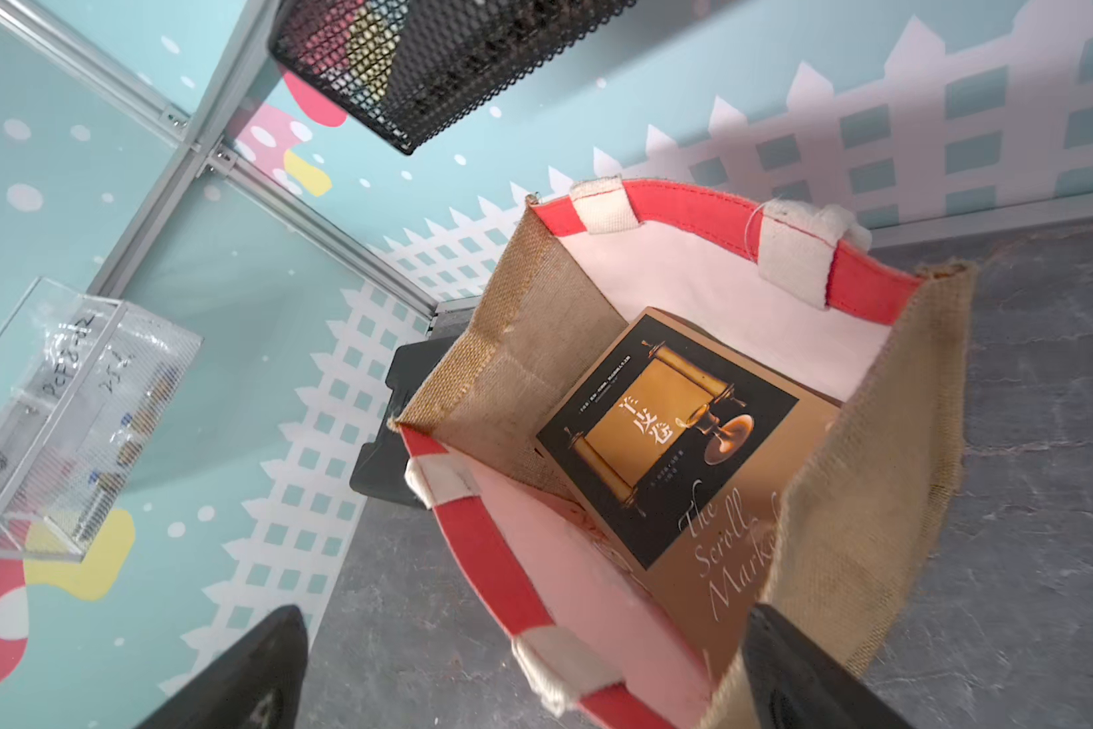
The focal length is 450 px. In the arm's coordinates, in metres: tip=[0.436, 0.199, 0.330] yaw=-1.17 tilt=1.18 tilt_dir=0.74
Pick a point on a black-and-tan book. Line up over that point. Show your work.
Black-and-tan book: at (679, 442)
Where the gripper would land: (826, 692)
Error right in the image ≈ -0.023 m
Error up in the image ≈ 0.129 m
Image right, in the arm's axes = (cos(yaw), sin(yaw)) = (cos(-1.17), sin(-1.17)) = (0.390, -0.921)
Image up, in the arm's axes = (-sin(yaw), cos(yaw)) = (0.921, 0.390)
Move = error right × image right + error up × image up = -0.023 × (0.390, -0.921) + 0.129 × (0.921, 0.390) = (0.110, 0.071) m
New position = tip + move = (0.436, 0.199) + (0.110, 0.071) = (0.546, 0.270) m
Length of the move = √(0.110² + 0.071²) = 0.131 m
Lined up already (within 0.02 m)? 0.131 ≥ 0.02, so no
